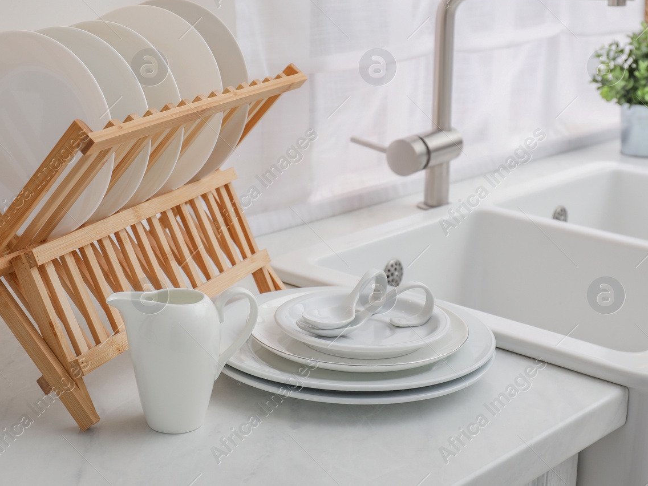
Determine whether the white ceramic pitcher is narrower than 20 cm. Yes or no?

yes

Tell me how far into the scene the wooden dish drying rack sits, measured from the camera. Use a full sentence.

The wooden dish drying rack appears at a camera distance of 118.5 cm.

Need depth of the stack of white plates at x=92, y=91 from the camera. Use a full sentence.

The stack of white plates at x=92, y=91 appears at a camera distance of 111.6 cm.

